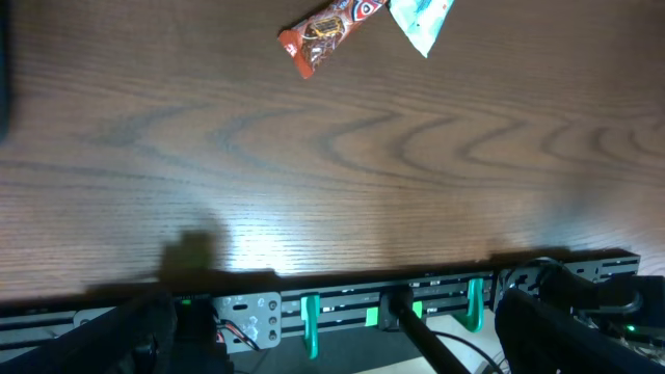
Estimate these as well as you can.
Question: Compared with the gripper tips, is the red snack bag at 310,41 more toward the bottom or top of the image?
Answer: Top

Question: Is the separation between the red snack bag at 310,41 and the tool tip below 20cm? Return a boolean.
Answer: False

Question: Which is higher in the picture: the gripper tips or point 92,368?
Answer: The gripper tips

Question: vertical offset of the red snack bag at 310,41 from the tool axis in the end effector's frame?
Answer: 5.5cm up

